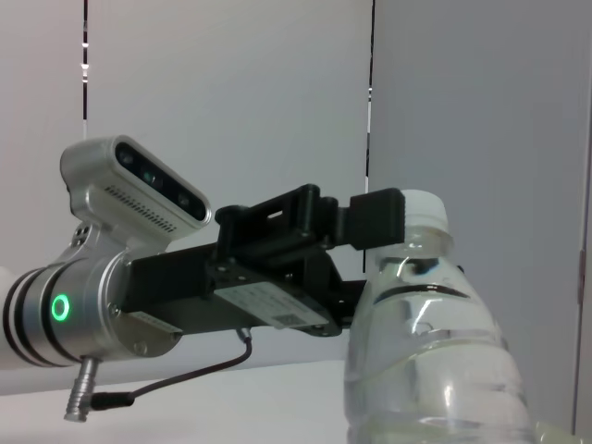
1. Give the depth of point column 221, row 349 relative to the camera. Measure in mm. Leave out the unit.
802
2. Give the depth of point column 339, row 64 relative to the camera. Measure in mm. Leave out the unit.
829
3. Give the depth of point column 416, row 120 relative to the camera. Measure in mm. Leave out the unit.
738
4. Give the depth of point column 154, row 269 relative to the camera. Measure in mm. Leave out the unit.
289
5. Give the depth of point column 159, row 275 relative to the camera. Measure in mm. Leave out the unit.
287
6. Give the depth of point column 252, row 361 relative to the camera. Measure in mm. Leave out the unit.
822
